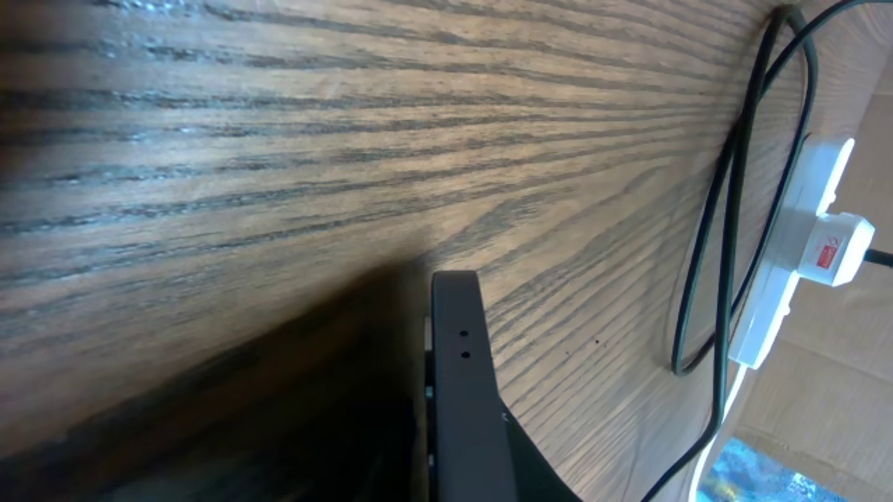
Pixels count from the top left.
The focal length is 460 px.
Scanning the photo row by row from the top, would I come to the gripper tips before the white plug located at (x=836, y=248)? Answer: No.
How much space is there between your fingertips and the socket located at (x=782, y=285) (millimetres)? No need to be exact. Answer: The socket located at (x=782, y=285) is 394 mm away.
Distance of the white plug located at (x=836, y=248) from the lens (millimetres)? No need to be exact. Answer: The depth is 333 mm.
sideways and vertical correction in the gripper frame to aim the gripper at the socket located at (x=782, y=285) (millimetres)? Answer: It's 278 mm right and 117 mm down in the gripper's frame.
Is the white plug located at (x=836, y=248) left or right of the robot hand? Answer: It's right for the white plug located at (x=836, y=248).
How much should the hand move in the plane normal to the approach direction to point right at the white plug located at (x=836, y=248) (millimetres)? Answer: Move 289 mm right and 72 mm down.
